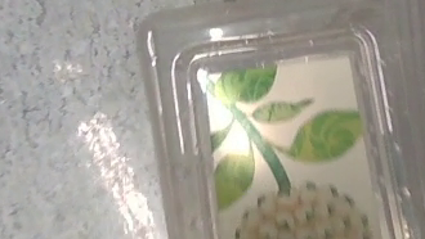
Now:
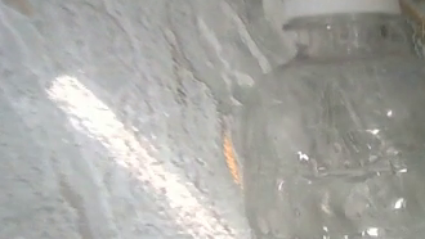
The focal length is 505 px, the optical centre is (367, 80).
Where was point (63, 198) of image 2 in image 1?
out of view
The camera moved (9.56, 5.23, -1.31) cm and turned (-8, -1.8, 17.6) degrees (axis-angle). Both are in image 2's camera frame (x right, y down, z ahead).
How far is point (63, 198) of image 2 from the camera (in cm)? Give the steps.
Same point in image 1: out of view, so can't triangulate
Estimated depth: about 17.1 cm
